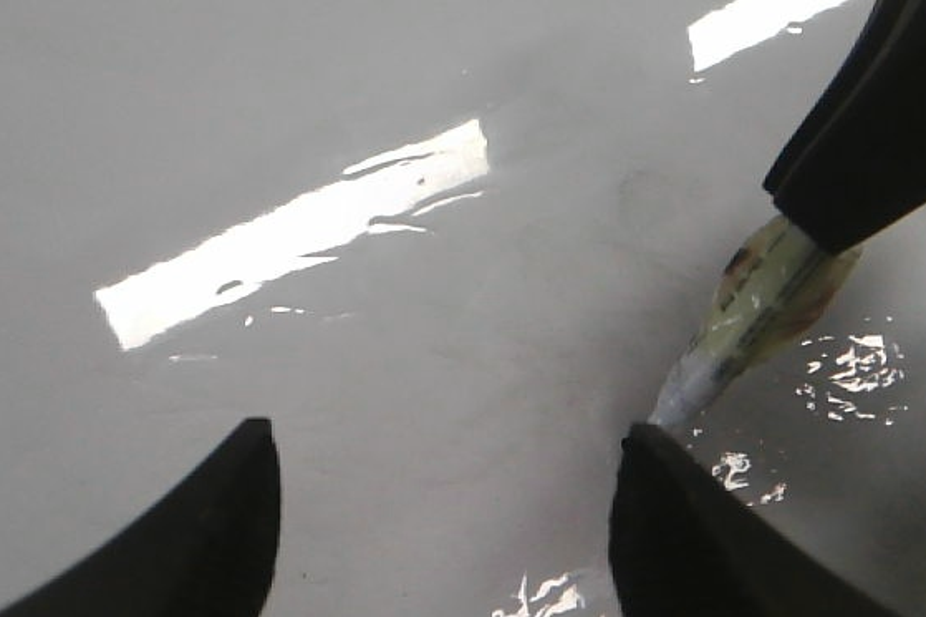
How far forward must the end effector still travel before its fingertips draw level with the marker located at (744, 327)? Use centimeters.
About 10.0 cm.

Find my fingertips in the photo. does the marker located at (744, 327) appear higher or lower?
Higher.

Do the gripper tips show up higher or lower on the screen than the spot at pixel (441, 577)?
Higher.

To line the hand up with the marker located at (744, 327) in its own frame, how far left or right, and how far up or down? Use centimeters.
Right: 8.1 cm / down: 2.6 cm.

